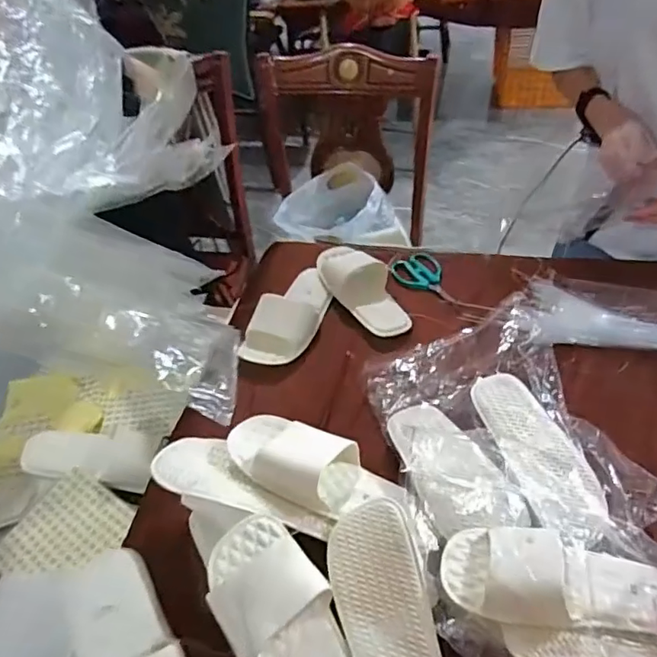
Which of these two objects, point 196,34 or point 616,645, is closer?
point 616,645

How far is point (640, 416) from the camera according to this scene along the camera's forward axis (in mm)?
719

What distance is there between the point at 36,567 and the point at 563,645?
2.170 ft

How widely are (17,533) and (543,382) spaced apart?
75.9 centimetres

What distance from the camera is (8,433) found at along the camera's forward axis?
3.093 feet

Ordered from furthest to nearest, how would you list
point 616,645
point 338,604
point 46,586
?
1. point 46,586
2. point 338,604
3. point 616,645

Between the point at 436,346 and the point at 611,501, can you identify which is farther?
the point at 436,346

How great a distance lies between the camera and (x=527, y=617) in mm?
482

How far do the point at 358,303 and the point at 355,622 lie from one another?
1.619 ft

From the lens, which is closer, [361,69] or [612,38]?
[612,38]

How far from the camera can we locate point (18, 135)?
1.235 feet

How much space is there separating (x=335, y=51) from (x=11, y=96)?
1.067m

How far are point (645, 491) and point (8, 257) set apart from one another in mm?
658

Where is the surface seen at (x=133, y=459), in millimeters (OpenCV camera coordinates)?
(-296, 200, 841)

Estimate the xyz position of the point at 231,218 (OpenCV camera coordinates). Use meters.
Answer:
(-0.276, -0.317, 1.595)

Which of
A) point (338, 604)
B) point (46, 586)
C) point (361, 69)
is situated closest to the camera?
point (338, 604)

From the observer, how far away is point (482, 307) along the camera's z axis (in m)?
0.887

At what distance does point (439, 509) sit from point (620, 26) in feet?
2.516

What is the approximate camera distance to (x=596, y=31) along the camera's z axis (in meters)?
0.844

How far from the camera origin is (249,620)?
1.722 ft

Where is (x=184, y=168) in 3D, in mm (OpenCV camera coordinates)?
(-138, -156, 542)

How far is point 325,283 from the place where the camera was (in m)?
0.929

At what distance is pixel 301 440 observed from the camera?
655mm
